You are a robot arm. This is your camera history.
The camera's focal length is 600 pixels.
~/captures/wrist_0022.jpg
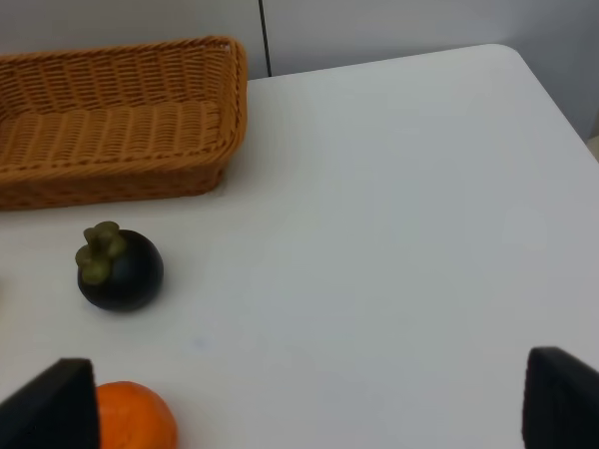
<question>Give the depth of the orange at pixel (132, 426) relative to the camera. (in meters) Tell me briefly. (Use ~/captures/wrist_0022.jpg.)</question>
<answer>Roughly 0.355 metres.</answer>
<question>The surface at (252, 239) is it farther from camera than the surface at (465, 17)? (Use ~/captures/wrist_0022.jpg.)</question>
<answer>no</answer>
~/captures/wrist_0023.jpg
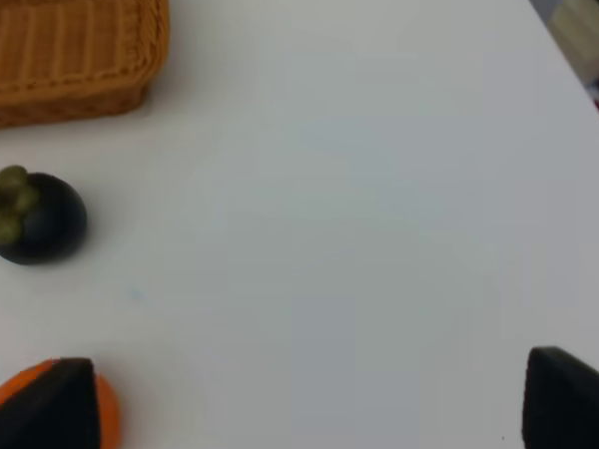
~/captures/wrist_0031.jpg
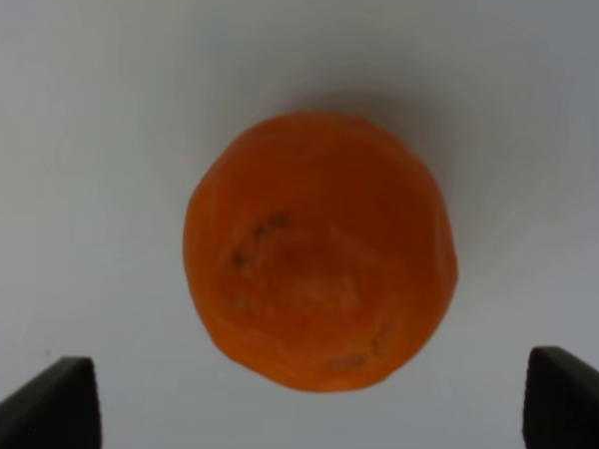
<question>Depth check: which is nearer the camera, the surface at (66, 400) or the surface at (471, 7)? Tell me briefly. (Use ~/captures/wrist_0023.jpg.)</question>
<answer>Should be the surface at (66, 400).</answer>
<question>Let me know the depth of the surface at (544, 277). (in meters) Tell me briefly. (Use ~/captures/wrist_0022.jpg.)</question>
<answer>0.470 metres.</answer>
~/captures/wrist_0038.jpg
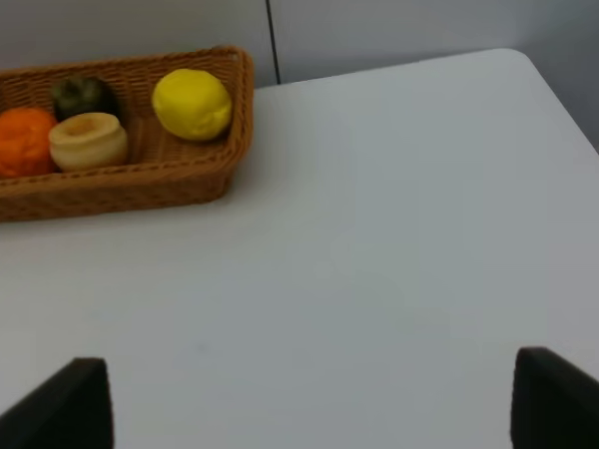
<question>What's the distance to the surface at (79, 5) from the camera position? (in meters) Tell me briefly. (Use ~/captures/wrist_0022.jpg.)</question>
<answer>0.657 metres or so.</answer>
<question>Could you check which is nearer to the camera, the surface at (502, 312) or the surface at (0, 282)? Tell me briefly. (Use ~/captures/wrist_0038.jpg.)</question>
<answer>Going with the surface at (502, 312).</answer>
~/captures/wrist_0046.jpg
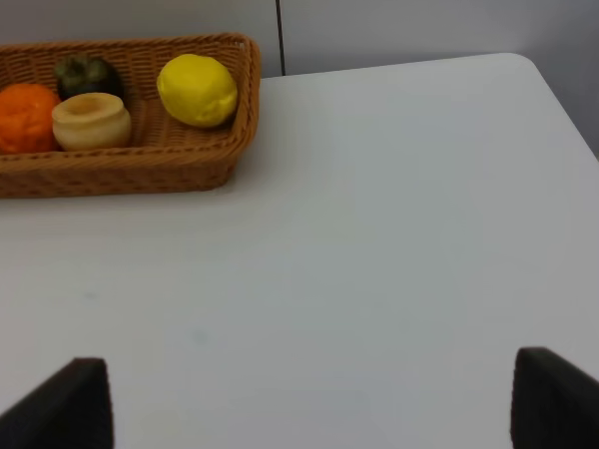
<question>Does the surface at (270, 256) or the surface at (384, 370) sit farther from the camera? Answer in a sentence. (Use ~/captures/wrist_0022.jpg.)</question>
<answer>The surface at (270, 256) is the farther one.</answer>
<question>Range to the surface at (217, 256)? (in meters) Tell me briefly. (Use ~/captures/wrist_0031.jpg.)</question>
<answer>0.141 metres, roughly.</answer>
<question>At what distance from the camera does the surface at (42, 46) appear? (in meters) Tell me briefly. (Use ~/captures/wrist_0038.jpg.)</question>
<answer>0.688 metres, roughly.</answer>
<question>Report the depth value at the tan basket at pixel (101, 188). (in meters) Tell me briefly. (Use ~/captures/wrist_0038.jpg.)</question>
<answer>About 0.516 metres.</answer>
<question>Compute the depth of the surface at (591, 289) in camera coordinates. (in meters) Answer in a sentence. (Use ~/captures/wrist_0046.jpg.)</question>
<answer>The surface at (591, 289) sits about 0.467 metres away.</answer>
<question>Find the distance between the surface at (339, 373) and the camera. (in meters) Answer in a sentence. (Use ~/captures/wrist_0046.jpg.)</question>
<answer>I'd estimate 0.425 metres.</answer>
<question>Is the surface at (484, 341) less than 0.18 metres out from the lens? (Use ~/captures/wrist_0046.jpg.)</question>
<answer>no</answer>
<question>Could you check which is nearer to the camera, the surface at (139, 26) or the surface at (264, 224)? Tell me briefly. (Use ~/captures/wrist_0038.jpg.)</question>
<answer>The surface at (264, 224).</answer>
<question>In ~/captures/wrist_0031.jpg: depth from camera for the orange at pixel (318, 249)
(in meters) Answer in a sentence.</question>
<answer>It's roughly 0.136 metres from the lens.</answer>
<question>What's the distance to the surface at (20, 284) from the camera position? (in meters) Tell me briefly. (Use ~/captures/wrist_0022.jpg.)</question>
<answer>0.504 metres.</answer>
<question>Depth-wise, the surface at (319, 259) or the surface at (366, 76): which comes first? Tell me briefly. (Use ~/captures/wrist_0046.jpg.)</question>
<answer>The surface at (319, 259), by the look of it.</answer>
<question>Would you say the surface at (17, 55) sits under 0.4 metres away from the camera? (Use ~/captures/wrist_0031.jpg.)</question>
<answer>yes</answer>
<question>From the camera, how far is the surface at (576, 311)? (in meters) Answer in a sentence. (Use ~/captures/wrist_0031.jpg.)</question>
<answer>I'd say 0.209 metres.</answer>
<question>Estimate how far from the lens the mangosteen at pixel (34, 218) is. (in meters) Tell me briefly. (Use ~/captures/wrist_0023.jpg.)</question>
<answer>Maybe 0.378 metres.</answer>
